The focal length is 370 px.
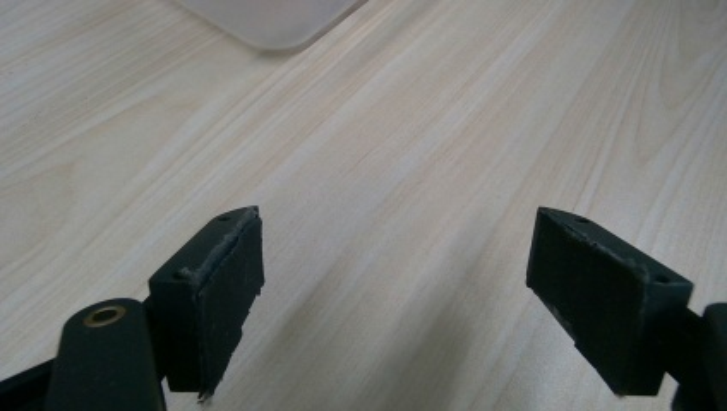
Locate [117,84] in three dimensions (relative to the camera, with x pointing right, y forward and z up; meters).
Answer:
(-0.112, 0.168, 0.055)

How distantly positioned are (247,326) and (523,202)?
11.1cm

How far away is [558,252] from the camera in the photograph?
0.09 metres

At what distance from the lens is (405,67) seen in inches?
7.09

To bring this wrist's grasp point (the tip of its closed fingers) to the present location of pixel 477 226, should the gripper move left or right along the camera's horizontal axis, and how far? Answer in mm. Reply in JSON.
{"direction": "right", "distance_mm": 33}

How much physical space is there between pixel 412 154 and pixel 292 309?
0.08 m

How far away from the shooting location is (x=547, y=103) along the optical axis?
0.564 feet

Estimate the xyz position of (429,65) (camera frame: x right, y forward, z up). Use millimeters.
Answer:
(32, 181, 68)

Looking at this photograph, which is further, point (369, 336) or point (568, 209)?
point (568, 209)

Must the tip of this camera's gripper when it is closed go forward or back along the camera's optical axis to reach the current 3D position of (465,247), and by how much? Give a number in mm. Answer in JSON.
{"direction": "forward", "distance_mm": 23}

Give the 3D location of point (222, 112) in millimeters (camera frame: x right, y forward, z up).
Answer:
(-62, 163, 41)

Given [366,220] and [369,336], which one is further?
[366,220]

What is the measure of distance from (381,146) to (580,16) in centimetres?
14.7

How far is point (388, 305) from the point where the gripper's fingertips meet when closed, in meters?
0.03

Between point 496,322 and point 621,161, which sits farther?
point 621,161

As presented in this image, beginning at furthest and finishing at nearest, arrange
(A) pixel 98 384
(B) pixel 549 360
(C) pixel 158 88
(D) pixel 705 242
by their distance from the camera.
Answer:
(C) pixel 158 88
(D) pixel 705 242
(B) pixel 549 360
(A) pixel 98 384

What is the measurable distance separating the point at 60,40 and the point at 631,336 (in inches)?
9.85

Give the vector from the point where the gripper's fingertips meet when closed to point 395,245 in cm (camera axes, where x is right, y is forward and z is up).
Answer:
(0.2, 2.2, -0.7)

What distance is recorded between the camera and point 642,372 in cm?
6.7

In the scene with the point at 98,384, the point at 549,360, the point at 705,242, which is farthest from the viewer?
the point at 705,242

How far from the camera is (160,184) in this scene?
0.14 m

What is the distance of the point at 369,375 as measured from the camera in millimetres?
115

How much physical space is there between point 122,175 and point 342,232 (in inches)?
3.54

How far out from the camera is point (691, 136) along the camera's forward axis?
0.543ft

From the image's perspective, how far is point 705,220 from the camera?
14.5cm

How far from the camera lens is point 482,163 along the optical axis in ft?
0.51

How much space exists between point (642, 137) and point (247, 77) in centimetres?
18.0
